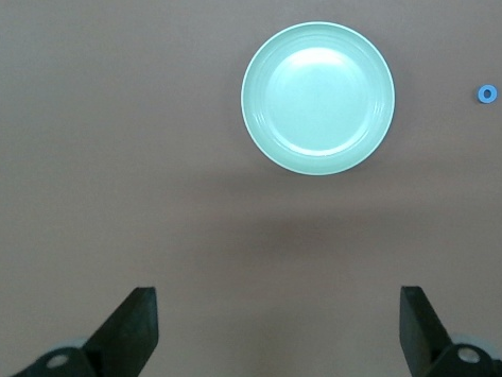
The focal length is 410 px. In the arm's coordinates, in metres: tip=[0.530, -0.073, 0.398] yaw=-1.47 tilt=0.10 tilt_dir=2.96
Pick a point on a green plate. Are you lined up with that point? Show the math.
Green plate: pixel (317, 89)
Spot straight below the gripper: (306, 132)
Error right in the picture ≈ 0.017 m
Error up in the picture ≈ 0.057 m
Picture right, in the arm's axes = (cos(yaw), sin(yaw)) = (cos(-1.47), sin(-1.47)) = (0.101, -0.995)
Picture up, in the arm's axes = (-sin(yaw), cos(yaw)) = (0.995, 0.101)
Move = error right · picture right + error up · picture up = 0.017 · (0.101, -0.995) + 0.057 · (0.995, 0.101) = (0.058, -0.011) m
Goal = tip + move = (0.530, -0.073) + (0.058, -0.011) = (0.588, -0.084) m
Distance to move = √(0.058² + (-0.011)²) = 0.059 m
Lined up (within 0.02 m)? 0.059 ≥ 0.02, so no
